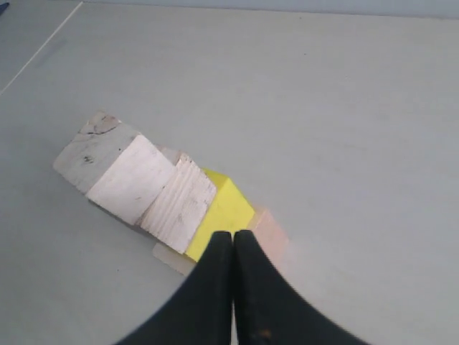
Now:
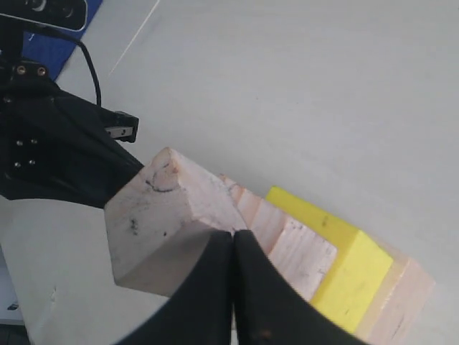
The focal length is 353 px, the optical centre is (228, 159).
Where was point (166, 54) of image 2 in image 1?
[68, 72]
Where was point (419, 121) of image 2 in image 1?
[279, 132]
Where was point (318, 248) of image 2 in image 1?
[202, 182]
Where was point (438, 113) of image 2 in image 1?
[292, 127]
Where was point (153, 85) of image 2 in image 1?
[53, 99]
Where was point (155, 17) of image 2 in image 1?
[59, 39]
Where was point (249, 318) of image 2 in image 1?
on the gripper
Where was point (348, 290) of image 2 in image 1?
[223, 222]
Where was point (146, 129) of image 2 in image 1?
[44, 139]
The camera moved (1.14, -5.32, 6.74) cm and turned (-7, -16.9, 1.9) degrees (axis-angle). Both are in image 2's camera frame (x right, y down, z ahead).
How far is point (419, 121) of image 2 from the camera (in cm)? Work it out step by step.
In image 1: (279, 132)
Lens distortion: small
With the camera's turn undone = (279, 132) rotated by (7, 16.9, -1.9) degrees = (394, 79)
Disparity in y = 79 - 121 = -42 px
Pixels from centre = 79 - 159 = -80 px
Depth = (focal length * move down - pixels from centre * move ahead) / disparity = (353 * (-5.32) - (-80) * 6.74) / (-42) = (-1877.96 - (-539.2)) / (-42) = -1338.76 / (-42) = 31.9 cm
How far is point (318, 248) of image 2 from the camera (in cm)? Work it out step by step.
In image 1: (202, 182)
Lens distortion: small
With the camera's turn undone = (202, 182) rotated by (7, 16.9, -1.9) degrees = (308, 138)
Disparity in y = 138 - 248 = -110 px
Pixels from centre = 138 - 159 = -21 px
Depth = (focal length * move down - pixels from centre * move ahead) / disparity = (353 * (-5.32) - (-21) * 6.74) / (-110) = (-1877.96 - (-141.54)) / (-110) = -1736.42 / (-110) = 15.8 cm
